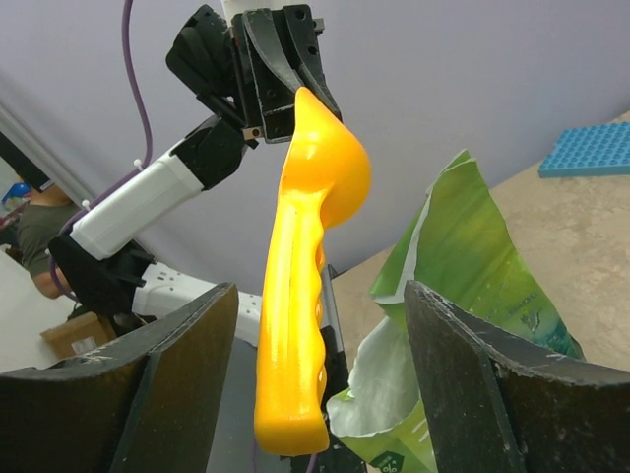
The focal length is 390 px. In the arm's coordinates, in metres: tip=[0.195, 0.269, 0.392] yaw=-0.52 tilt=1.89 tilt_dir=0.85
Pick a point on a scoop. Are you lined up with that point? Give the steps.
Scoop: pixel (325, 179)
Spot straight below the gripper: (319, 289)
Error right in the image ≈ 0.017 m
Error up in the image ≈ 0.045 m
Image right, in the arm's axes = (cos(yaw), sin(yaw)) = (cos(-0.52), sin(-0.52)) = (0.868, -0.497)
Image up, in the arm's axes = (-sin(yaw), cos(yaw)) = (0.497, 0.868)
Move = error right × image right + error up × image up = 0.017 × (0.868, -0.497) + 0.045 × (0.497, 0.868) = (0.037, 0.031) m
Target = tip + move = (0.195, 0.269) + (0.037, 0.031) = (0.232, 0.300) m
Distance to move = √(0.037² + 0.031²) = 0.048 m
Lined up (within 0.02 m)? 0.048 ≥ 0.02, so no
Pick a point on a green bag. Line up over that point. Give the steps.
Green bag: pixel (456, 248)
Spot straight below the gripper: (319, 289)
Error right in the image ≈ 0.058 m
Error up in the image ≈ 0.131 m
Image right, in the arm's axes = (cos(yaw), sin(yaw)) = (cos(-0.52), sin(-0.52)) = (0.868, -0.497)
Image up, in the arm's axes = (-sin(yaw), cos(yaw)) = (0.497, 0.868)
Move = error right × image right + error up × image up = 0.058 × (0.868, -0.497) + 0.131 × (0.497, 0.868) = (0.115, 0.085) m
Target = tip + move = (0.195, 0.269) + (0.115, 0.085) = (0.310, 0.354) m
Distance to move = √(0.115² + 0.085²) = 0.143 m
Lined up before moving (within 0.02 m)? 0.143 ≥ 0.02, so no
